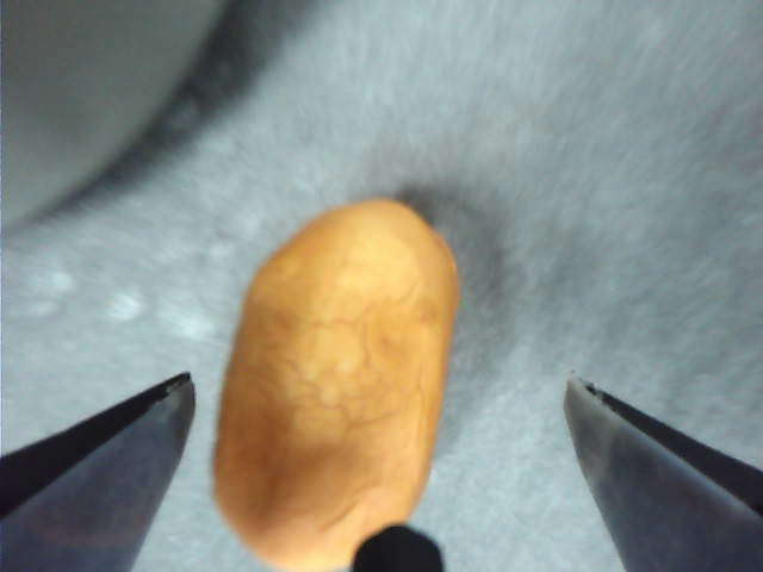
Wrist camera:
Q1. pointing at the potato: required horizontal and vertical move
Answer in a sentence.
A1. Lining up the fingers on the potato means moving them 1.1 centimetres left and 1.2 centimetres up.

